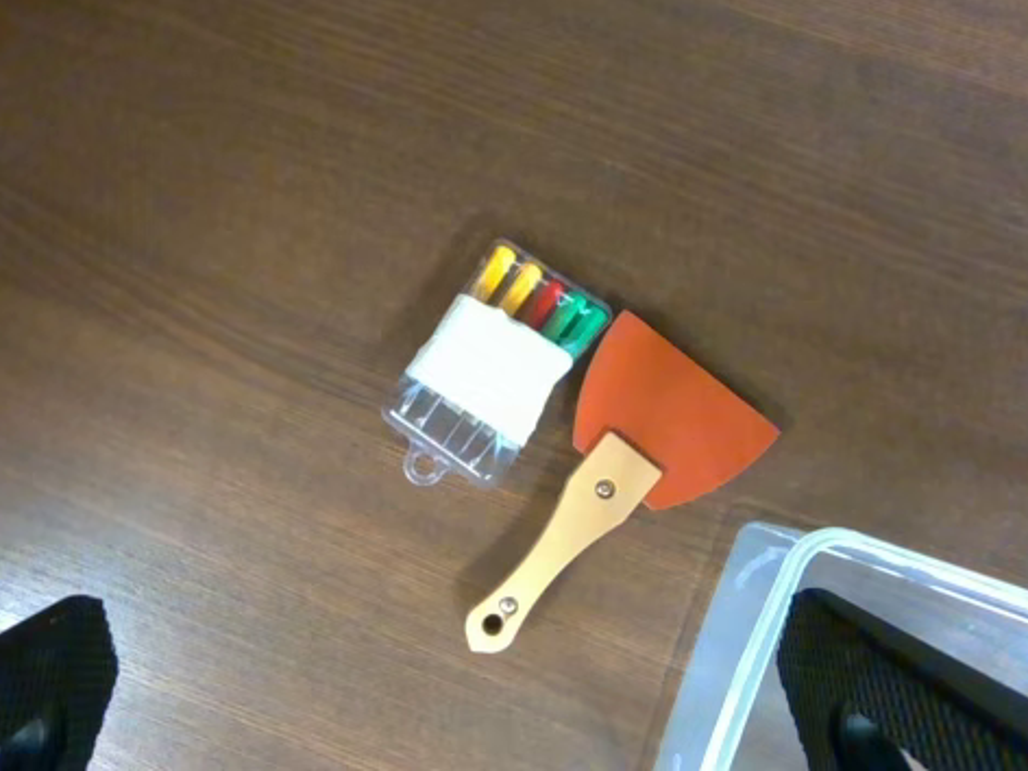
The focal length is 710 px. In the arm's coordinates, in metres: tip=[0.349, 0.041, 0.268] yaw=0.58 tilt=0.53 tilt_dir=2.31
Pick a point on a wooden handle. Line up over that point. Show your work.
Wooden handle: at (617, 475)
Going straight down, the gripper lands at: (498, 482)
Gap right in the image ≈ 0.060 m
Gap up in the image ≈ 0.005 m
Image right, in the arm's axes = (cos(yaw), sin(yaw)) = (cos(0.58), sin(0.58)) = (0.836, 0.548)
Image up, in the arm's axes = (-sin(yaw), cos(yaw)) = (-0.548, 0.836)
Move = gap right × image right + gap up × image up = 0.060 × (0.836, 0.548) + 0.005 × (-0.548, 0.836) = (0.047, 0.037) m
New position = tip + move = (0.349, 0.041) + (0.047, 0.037) = (0.396, 0.078) m
Distance to move = √(0.047² + 0.037²) = 0.060 m
Lined up to begin with (within 0.02 m)? 0.060 ≥ 0.02, so no
